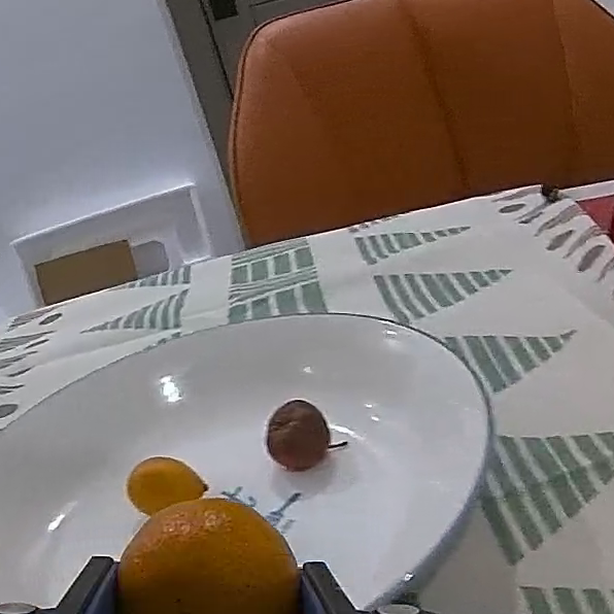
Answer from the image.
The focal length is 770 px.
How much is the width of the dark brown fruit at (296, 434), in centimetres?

about 2.5 centimetres

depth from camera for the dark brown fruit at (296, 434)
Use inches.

about 11.1 inches

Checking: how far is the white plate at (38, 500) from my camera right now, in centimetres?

about 30.9 centimetres

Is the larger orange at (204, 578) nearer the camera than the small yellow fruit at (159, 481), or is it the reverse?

the larger orange

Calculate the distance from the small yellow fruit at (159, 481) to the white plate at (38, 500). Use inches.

about 2.3 inches

